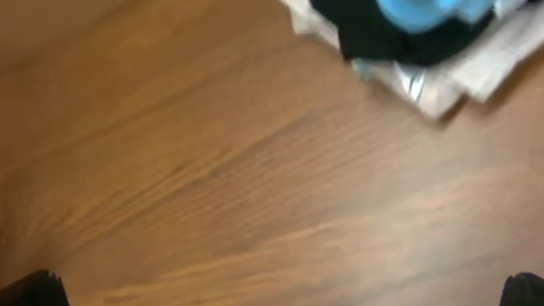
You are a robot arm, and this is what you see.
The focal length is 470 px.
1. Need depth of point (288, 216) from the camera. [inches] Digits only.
20.1
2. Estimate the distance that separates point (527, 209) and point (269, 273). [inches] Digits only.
10.4
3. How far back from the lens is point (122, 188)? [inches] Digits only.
24.0
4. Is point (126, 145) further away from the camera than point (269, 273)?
Yes.
